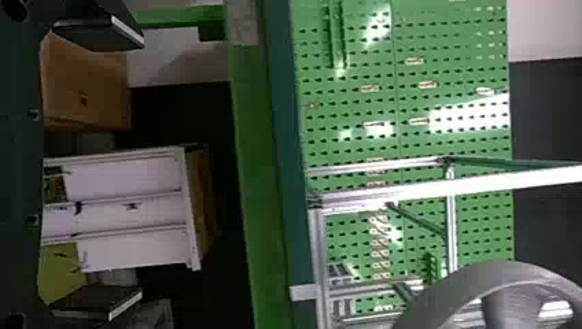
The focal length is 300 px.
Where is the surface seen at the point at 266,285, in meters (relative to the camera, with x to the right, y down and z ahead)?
(-0.038, 0.198, 0.489)

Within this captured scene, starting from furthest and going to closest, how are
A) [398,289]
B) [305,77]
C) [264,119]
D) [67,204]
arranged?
[305,77], [67,204], [398,289], [264,119]

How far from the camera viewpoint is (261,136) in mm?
476

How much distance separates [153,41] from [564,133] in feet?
6.258

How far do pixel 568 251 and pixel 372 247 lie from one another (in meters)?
1.013

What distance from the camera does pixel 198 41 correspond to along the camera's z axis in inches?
49.60

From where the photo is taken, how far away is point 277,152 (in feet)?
1.114

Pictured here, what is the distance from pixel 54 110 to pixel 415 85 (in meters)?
1.226

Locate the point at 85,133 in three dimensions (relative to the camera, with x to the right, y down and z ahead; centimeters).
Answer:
(-77.9, -12.6, 112.0)

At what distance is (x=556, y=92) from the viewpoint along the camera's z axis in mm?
1355

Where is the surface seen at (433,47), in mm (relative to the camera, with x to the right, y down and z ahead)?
(597, -499, 1229)

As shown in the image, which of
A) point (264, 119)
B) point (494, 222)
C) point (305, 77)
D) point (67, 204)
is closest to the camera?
point (264, 119)

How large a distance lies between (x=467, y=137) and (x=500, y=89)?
0.249 meters

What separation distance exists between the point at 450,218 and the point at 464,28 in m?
0.892

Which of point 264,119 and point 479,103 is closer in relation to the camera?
point 264,119

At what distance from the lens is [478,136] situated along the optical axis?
126.9 centimetres

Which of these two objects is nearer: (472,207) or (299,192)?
(299,192)

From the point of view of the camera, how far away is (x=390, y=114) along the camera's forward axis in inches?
48.63

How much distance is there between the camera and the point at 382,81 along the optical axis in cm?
122.4

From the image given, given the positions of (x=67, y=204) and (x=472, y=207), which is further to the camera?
(x=472, y=207)

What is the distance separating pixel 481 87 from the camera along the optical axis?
49.37 inches

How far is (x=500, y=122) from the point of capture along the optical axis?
50.06 inches

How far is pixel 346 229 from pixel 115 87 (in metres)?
1.009
